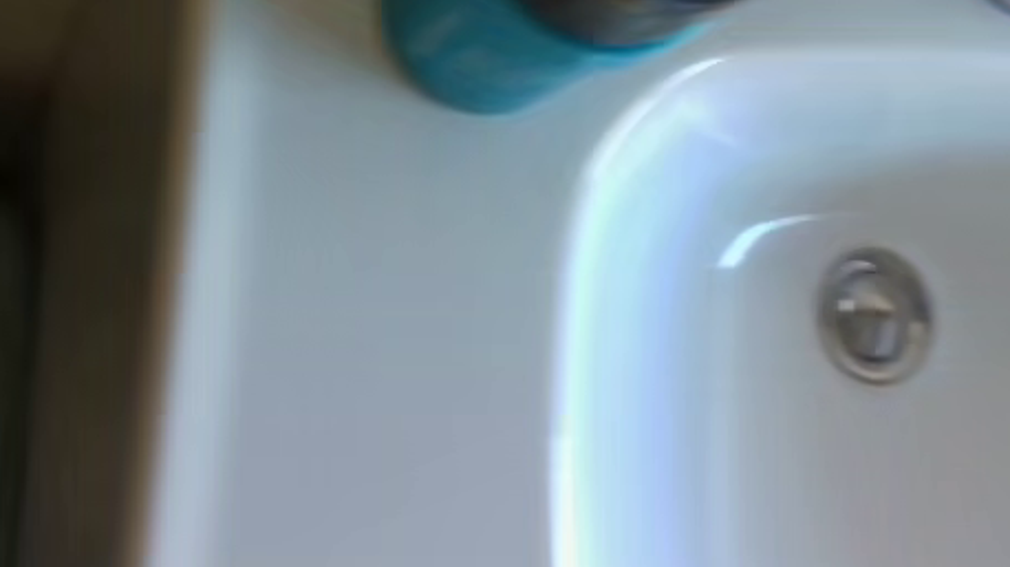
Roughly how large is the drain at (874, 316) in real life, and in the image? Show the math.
Actual size: about 5.1 cm
Opposite edges: (874, 250), (874, 382)
Apparent size = 382 - 250 = 132 px
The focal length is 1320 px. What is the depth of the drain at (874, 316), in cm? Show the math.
Distance = focal length * actual size / apparent size = 1320 * 5.1 / 132 = 51.0 cm
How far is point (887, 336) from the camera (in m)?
0.51
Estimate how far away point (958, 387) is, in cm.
51.5
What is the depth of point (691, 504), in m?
0.46
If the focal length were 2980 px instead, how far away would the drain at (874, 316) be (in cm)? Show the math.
Distance = focal length * actual size / apparent size = 2980 * 5.1 / 132 = 115.1 cm
